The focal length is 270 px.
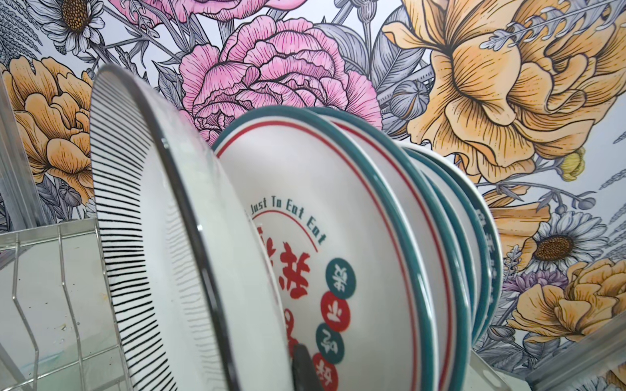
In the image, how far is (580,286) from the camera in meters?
0.547

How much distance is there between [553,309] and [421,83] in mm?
501

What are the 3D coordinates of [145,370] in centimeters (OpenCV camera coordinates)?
(-11.8, 11.5, 16.9)

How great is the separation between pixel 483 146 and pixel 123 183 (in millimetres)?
466

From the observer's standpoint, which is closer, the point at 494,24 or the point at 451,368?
the point at 451,368

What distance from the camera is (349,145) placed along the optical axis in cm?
11.8

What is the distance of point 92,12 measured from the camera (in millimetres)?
361

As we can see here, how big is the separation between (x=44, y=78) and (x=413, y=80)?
58.9 centimetres

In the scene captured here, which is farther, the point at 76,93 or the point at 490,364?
the point at 490,364

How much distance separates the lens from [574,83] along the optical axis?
0.396 meters

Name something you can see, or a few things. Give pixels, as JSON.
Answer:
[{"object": "black-striped white plate", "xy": [167, 243]}]

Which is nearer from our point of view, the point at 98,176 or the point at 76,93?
the point at 98,176

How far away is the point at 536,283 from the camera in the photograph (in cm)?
55.0

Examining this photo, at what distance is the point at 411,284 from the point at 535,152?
0.447 m

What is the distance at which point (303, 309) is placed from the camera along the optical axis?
0.150m

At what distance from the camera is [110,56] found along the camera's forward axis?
1.271ft

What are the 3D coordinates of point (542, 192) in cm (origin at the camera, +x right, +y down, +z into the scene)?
(34.6, -0.4, 46.6)

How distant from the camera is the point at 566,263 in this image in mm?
525
